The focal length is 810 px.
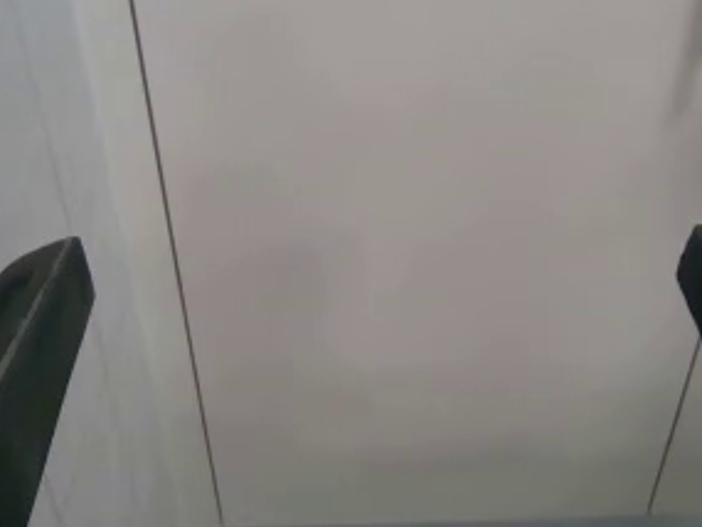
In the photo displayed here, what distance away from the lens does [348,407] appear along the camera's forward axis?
65.0 centimetres

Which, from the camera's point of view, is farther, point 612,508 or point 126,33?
point 612,508

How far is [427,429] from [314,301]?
163mm

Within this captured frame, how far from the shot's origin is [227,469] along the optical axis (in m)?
0.694

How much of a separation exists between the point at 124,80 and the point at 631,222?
34.7 cm

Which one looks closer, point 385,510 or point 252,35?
point 252,35

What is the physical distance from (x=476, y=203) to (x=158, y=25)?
9.10 inches

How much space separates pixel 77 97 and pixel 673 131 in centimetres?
36.7

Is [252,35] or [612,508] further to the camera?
[612,508]

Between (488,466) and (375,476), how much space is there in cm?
10.1

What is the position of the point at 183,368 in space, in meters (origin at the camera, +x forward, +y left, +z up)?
(0.626, 0.133, -0.083)

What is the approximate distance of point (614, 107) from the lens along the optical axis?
0.501 m

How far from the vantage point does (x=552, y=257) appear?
56.7cm

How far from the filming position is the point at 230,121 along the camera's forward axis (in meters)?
0.504

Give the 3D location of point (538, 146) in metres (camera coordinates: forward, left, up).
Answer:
(0.517, -0.119, 0.074)

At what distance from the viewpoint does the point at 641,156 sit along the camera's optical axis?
52.2 centimetres

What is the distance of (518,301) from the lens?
0.583 meters

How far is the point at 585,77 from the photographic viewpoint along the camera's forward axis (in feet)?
1.609

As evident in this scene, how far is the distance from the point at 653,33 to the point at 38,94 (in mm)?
347

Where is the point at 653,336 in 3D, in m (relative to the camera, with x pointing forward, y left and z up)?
(0.614, -0.231, -0.056)

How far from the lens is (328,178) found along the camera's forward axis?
20.79 inches
